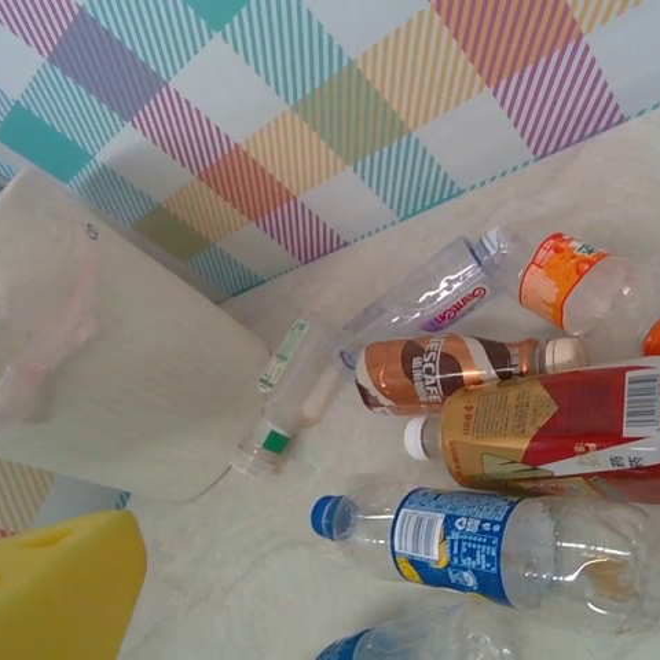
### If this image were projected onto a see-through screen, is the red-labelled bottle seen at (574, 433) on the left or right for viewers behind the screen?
Left

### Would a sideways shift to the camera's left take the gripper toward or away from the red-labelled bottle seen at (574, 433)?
Away from

